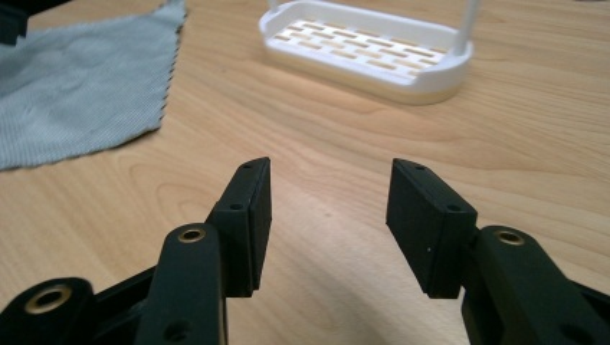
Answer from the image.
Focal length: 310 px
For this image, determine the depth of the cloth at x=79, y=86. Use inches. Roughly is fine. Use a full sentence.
The depth of the cloth at x=79, y=86 is 10 in.
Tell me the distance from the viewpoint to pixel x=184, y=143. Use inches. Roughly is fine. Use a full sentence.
Looking through the camera, pixel x=184, y=143 is about 8 in away.
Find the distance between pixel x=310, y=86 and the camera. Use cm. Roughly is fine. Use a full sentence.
Pixel x=310, y=86 is at a depth of 23 cm.
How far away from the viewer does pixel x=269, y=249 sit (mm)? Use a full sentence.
Measured from the camera, pixel x=269, y=249 is 150 mm away.
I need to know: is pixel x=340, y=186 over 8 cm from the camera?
yes
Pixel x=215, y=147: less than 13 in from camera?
yes
